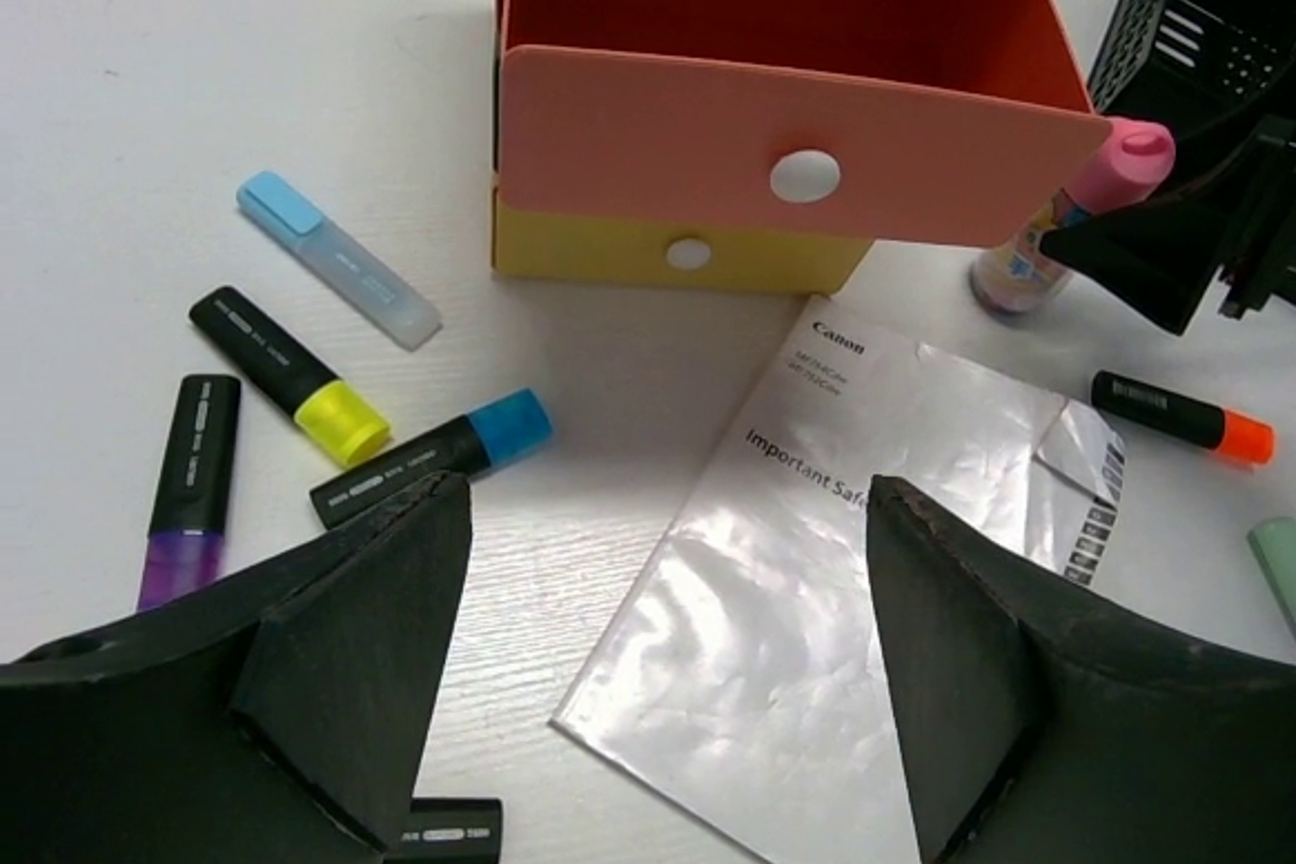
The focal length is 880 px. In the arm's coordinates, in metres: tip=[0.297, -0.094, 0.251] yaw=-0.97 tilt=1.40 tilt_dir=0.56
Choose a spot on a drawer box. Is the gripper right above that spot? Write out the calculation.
Drawer box: pixel (724, 14)
Spot straight below the gripper: (538, 719)
Offset right in the image ≈ 0.034 m
Offset up in the image ≈ 0.231 m
Image right, in the arm's axes = (cos(yaw), sin(yaw)) = (cos(-0.97), sin(-0.97)) = (0.565, -0.825)
Image up, in the arm's axes = (-sin(yaw), cos(yaw)) = (0.825, 0.565)
Move = offset right * image right + offset up * image up = 0.034 * (0.565, -0.825) + 0.231 * (0.825, 0.565) = (0.210, 0.102) m
Target = tip + move = (0.297, -0.094) + (0.210, 0.102) = (0.507, 0.008) m
Length of the move = sqrt(0.210^2 + 0.102^2) = 0.233 m
Lined up (within 0.02 m)? 0.233 >= 0.02, so no
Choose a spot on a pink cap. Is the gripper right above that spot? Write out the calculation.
Pink cap: pixel (1130, 163)
Spot straight below the gripper: (538, 719)
Offset right in the image ≈ 0.240 m
Offset up in the image ≈ 0.235 m
Image right, in the arm's axes = (cos(yaw), sin(yaw)) = (cos(-0.97), sin(-0.97)) = (0.565, -0.825)
Image up, in the arm's axes = (-sin(yaw), cos(yaw)) = (0.825, 0.565)
Move = offset right * image right + offset up * image up = 0.240 * (0.565, -0.825) + 0.235 * (0.825, 0.565) = (0.329, -0.065) m
Target = tip + move = (0.297, -0.094) + (0.329, -0.065) = (0.626, -0.159) m
Length of the move = sqrt(0.329^2 + (-0.065)^2) = 0.335 m
Lined up (within 0.02 m)? 0.335 >= 0.02, so no
